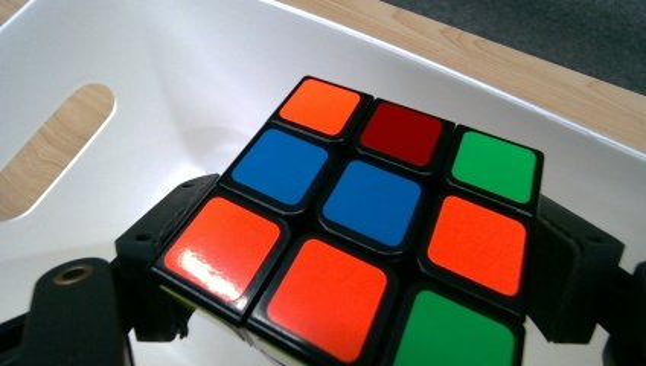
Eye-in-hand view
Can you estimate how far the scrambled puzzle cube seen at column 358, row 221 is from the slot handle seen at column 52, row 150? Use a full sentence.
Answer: Measured point to point, the slot handle seen at column 52, row 150 and the scrambled puzzle cube seen at column 358, row 221 are 0.333 meters apart.
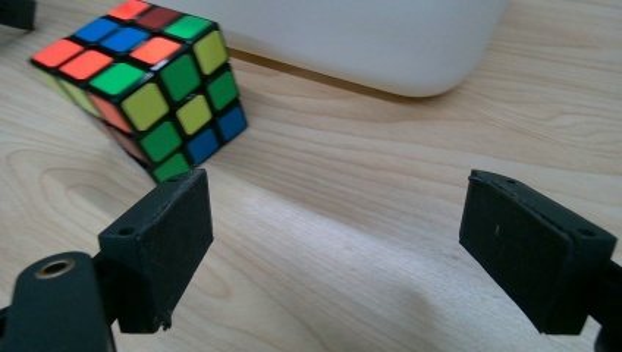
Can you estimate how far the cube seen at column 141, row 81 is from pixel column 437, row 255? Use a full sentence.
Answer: Measured point to point, pixel column 437, row 255 and the cube seen at column 141, row 81 are 0.131 meters apart.
